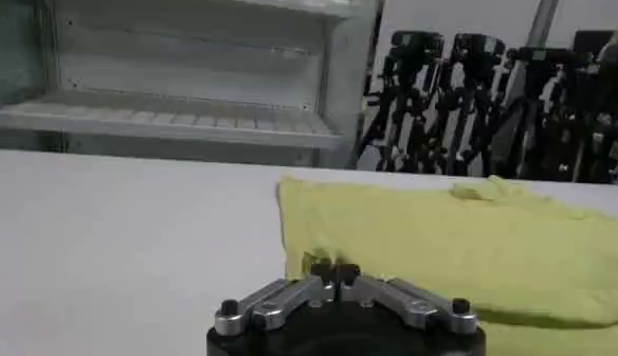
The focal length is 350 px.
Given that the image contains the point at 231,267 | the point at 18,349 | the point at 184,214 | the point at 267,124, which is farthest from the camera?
the point at 267,124

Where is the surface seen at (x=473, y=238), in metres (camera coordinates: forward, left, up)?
(0.406, -0.194, -0.072)

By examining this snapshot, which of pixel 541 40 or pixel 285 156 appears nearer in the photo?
pixel 285 156

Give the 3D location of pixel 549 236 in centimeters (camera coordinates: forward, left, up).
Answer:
(43.4, -30.5, -7.4)

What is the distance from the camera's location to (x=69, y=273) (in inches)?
10.74

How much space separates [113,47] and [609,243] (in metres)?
1.376

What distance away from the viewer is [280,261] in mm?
323

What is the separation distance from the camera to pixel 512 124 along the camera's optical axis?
140.5 centimetres

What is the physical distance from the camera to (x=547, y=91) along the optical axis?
135.8 centimetres

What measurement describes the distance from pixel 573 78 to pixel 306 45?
958 mm

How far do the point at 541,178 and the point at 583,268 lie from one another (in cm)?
106.4

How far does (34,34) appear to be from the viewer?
1.082 meters

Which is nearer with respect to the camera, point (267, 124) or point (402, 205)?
point (402, 205)

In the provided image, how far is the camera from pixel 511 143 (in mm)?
1374

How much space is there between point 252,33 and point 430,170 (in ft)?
2.623

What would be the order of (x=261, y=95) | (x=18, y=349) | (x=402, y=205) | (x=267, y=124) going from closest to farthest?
1. (x=18, y=349)
2. (x=402, y=205)
3. (x=267, y=124)
4. (x=261, y=95)

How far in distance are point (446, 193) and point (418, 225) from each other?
144mm

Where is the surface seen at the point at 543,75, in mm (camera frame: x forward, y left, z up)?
(1264, -859, 374)

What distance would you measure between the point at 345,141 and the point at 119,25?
0.848 m

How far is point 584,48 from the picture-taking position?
64.99 inches

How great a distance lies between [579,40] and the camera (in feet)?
5.526

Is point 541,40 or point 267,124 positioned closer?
point 267,124

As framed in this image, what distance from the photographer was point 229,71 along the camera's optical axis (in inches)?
49.91
